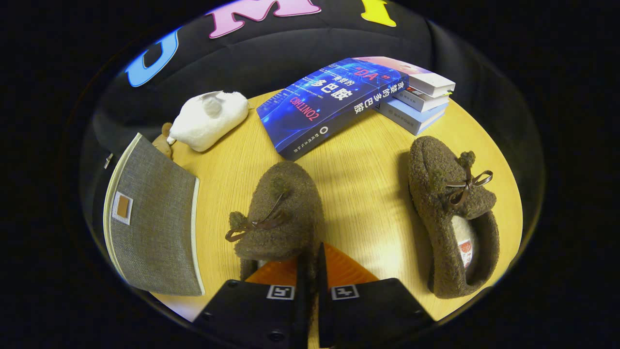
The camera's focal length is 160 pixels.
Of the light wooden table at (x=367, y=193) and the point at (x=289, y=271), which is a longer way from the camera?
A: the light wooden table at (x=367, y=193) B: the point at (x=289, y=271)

A: the light wooden table at (x=367, y=193)

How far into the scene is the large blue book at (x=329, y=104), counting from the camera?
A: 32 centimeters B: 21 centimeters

B: 21 centimeters

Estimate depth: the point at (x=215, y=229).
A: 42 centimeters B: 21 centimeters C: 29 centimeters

B: 21 centimeters

